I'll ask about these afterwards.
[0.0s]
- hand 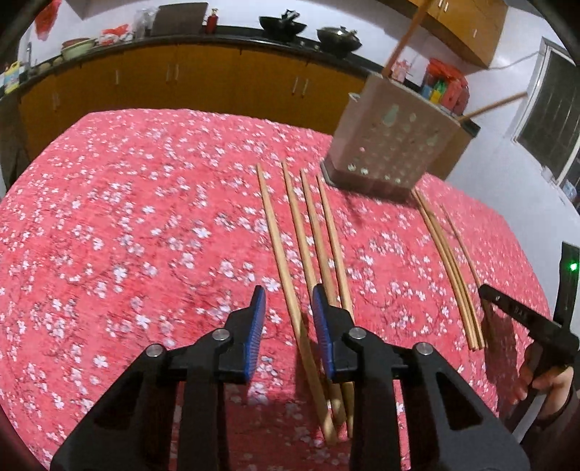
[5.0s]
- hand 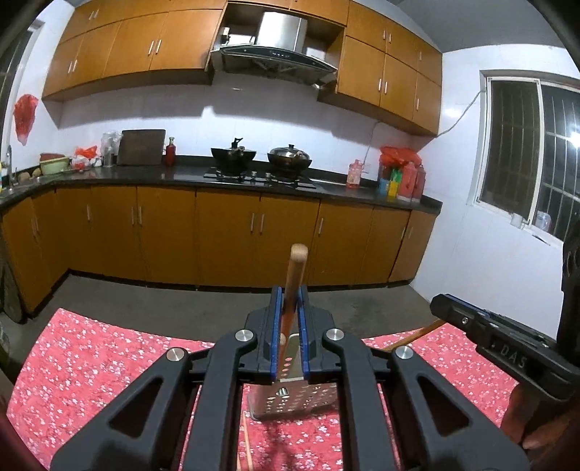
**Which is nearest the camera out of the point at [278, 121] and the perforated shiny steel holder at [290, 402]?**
The perforated shiny steel holder at [290, 402].

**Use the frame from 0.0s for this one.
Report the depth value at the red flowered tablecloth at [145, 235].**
15 cm.

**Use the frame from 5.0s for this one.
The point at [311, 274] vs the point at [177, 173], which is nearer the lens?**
The point at [177, 173].

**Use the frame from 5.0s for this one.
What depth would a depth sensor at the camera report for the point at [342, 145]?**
184 cm.

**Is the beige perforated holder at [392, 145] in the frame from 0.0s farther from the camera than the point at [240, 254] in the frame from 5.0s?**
No.

